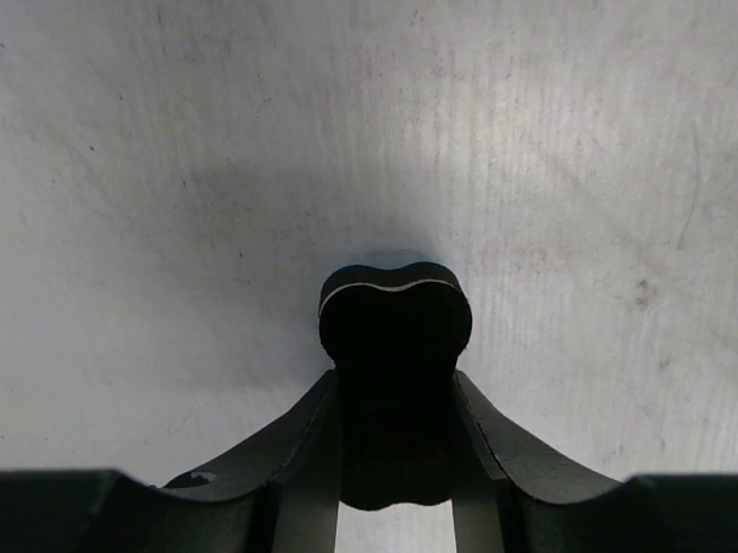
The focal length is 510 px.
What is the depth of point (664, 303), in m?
0.166
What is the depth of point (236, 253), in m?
0.147
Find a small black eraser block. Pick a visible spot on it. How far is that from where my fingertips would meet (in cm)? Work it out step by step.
Where the fingertips would meet: pixel (396, 380), depth ≈ 14.9 cm
Small black eraser block: pixel (395, 313), depth ≈ 13.4 cm
Ahead = object depth - fingertip depth = 13.4 - 14.9 = -1.5 cm
Right of the fingertips ≈ 0.0 cm
Down from the fingertips ≈ -1.9 cm
Total distance = √(ahead² + right² + down²) = √((-1.5)² + 0.0² + (-1.9)²) = 2.4 cm
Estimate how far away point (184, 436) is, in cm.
17.0
